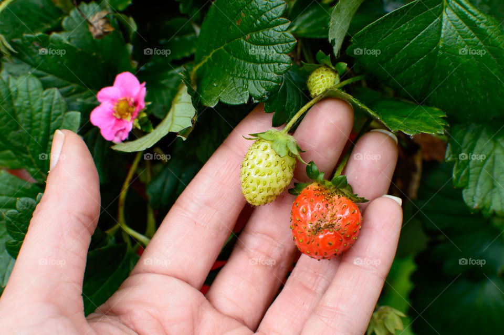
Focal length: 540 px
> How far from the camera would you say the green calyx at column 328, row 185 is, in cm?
about 17.2 centimetres
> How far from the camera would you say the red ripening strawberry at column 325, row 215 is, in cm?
about 16.6 centimetres
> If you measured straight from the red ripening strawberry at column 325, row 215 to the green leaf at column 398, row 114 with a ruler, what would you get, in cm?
about 4.0 centimetres
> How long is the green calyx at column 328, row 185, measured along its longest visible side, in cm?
about 2.4 centimetres
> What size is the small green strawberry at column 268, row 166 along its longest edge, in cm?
about 2.4 centimetres
